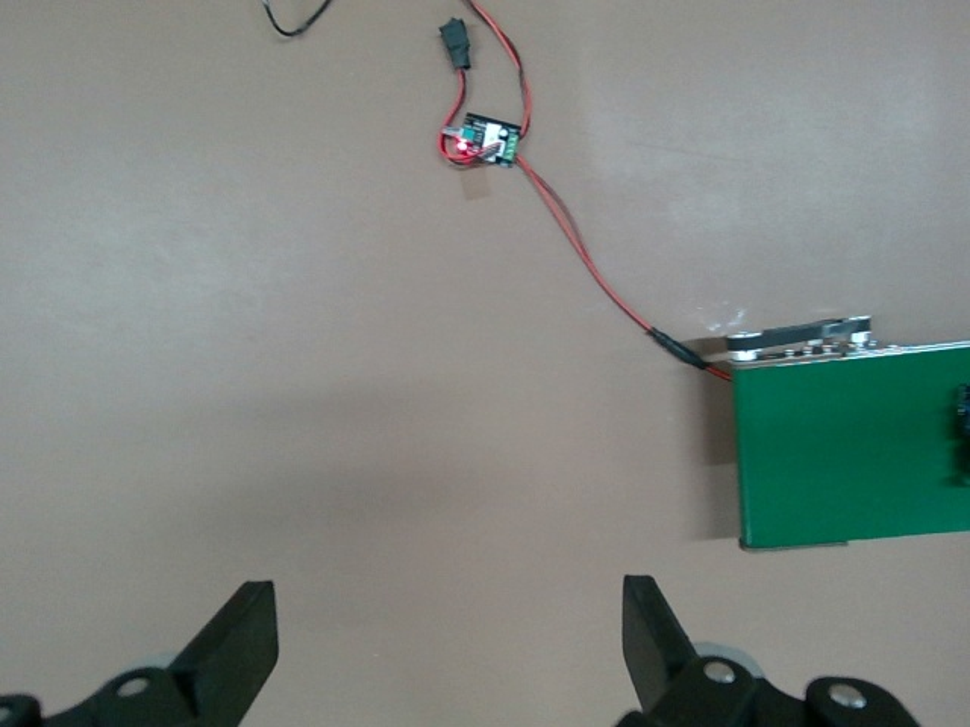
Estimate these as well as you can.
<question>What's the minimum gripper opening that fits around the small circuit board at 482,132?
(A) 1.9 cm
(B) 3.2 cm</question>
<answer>B</answer>
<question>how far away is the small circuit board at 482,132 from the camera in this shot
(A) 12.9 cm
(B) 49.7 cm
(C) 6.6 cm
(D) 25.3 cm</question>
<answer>B</answer>
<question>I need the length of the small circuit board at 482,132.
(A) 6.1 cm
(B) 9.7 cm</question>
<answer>A</answer>
